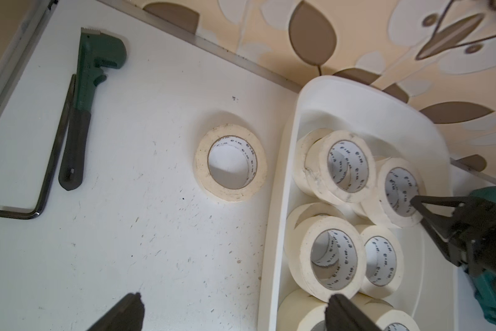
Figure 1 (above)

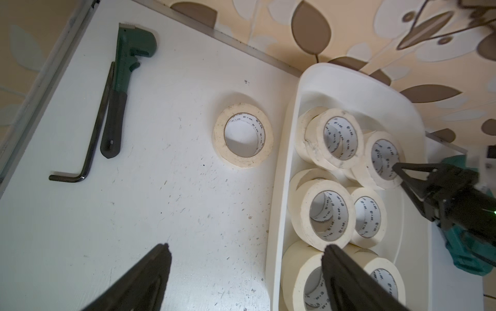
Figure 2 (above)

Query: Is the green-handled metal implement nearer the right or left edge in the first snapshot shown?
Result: left
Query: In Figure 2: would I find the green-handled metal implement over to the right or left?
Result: left
